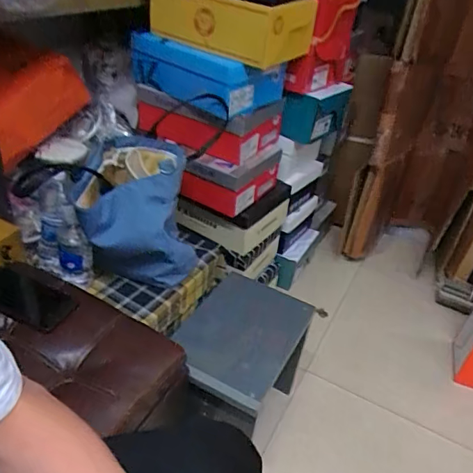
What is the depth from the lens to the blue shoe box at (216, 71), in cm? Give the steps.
Edges: (132, 61), (281, 98)
True span across the line of sight ≈ 36.8 cm
Apparent span = √((281 − 132)² + (98 − 61)²) = 154 px
Focal length ≈ 460 px
Distance = focal length × true span / apparent span = 460 × 36.8 / 154 = 109.9 cm
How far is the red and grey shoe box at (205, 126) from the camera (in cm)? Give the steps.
Edges: (137, 120), (279, 135)
True span across the line of sight ≈ 35.8 cm
Apparent span = √((279 − 137)² + (135 − 120)²) = 143 px
Distance = focal length × true span / apparent span = 460 × 35.8 / 143 = 115.2 cm
